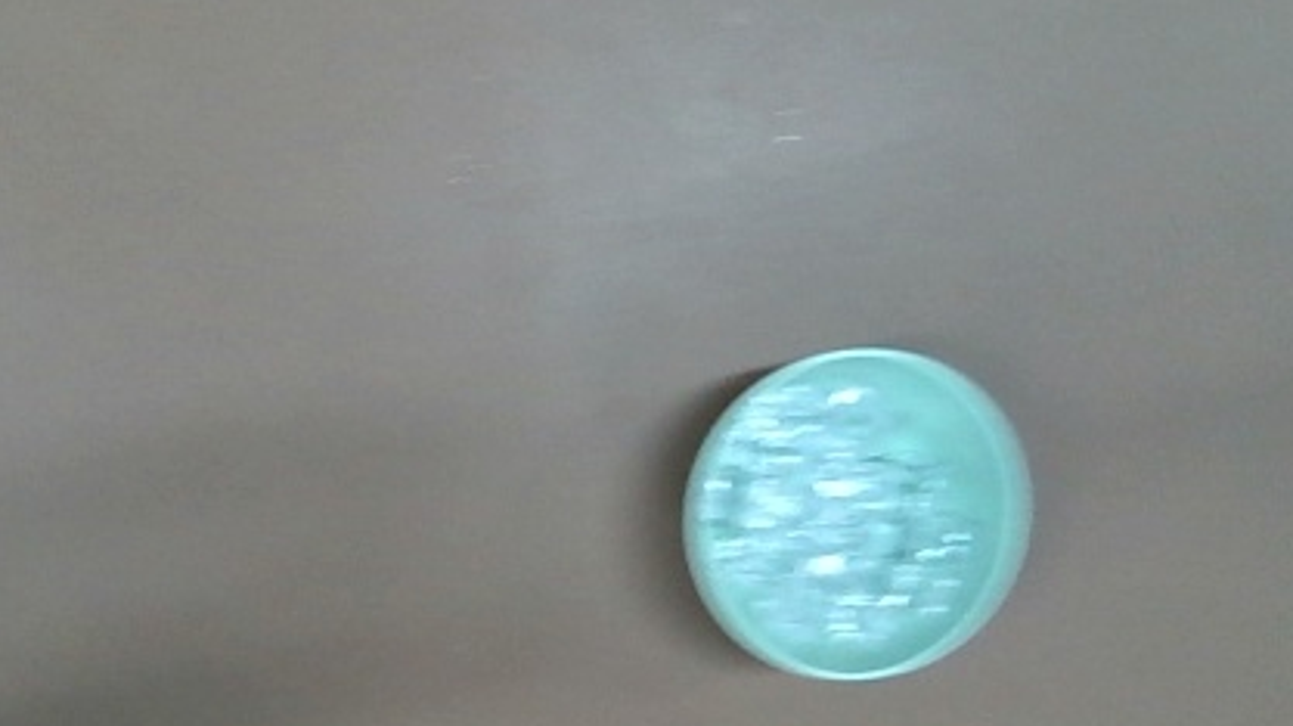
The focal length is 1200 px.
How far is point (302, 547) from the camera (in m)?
0.521
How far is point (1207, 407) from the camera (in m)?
0.540
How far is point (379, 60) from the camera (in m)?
0.499
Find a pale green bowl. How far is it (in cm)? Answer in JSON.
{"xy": [863, 482], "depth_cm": 51.5}
